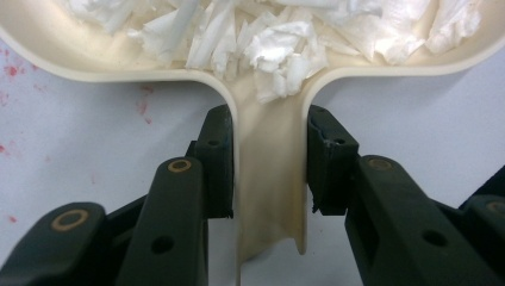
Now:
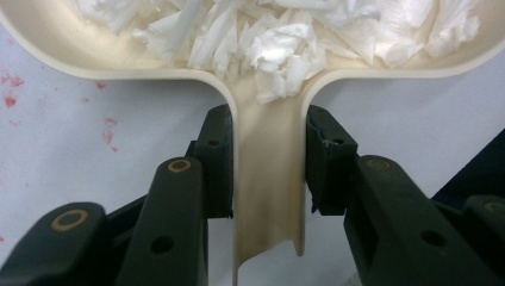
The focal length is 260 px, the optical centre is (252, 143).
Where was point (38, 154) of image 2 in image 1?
[63, 123]
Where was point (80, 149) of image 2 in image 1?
[110, 119]
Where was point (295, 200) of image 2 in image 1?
on the gripper
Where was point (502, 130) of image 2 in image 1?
out of view
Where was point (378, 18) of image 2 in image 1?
moved
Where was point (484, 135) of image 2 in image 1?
out of view
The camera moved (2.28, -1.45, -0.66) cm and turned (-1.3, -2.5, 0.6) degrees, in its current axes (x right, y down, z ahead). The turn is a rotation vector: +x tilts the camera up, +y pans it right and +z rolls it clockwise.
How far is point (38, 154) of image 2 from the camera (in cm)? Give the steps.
In image 1: (63, 123)
Lens distortion: small
Corrected for the turn = (63, 123) rotated by (1.3, 2.5, -0.6) degrees = (79, 120)
Shift in x = 79 - 38 = 41 px
Pixels from centre = 79 - 252 = -173 px
Depth = (focal length * move right - pixels from centre * move ahead) / shift = (260 * 2.28 - (-173) * (-0.66)) / 41 = (592.8 - 114.18) / 41 = 478.62 / 41 = 11.7 cm
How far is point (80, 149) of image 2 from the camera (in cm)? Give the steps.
In image 1: (110, 119)
Lens distortion: small
Corrected for the turn = (110, 119) rotated by (1.3, 2.5, -0.6) degrees = (124, 115)
Shift in x = 124 - 80 = 44 px
Pixels from centre = 124 - 252 = -128 px
Depth = (focal length * move right - pixels from centre * move ahead) / shift = (260 * 2.28 - (-128) * (-0.66)) / 44 = (592.8 - 84.48) / 44 = 508.32 / 44 = 11.6 cm
